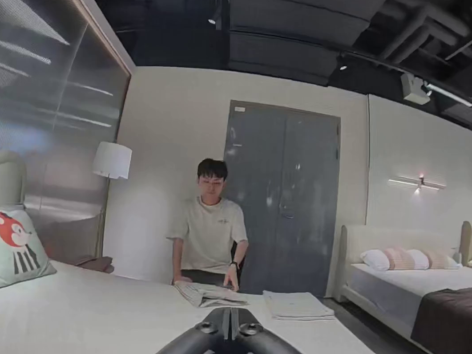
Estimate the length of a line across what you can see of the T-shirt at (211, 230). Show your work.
Physical span ≈ 53.7 cm
Edges: (190, 269), (228, 199)
Span in the image = √((228 - 190)² + (269 - 199)²) = 80 px
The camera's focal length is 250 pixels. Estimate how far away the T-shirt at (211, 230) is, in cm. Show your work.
Depth = focal length × physical span / span in the image = 250 × 53.7 / 80 = 167.8 cm
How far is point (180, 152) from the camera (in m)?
2.88
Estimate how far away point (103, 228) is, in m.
2.74
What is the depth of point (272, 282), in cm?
288.0
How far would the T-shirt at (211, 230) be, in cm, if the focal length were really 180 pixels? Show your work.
Depth = focal length × physical span / span in the image = 180 × 53.7 / 80 = 120.8 cm
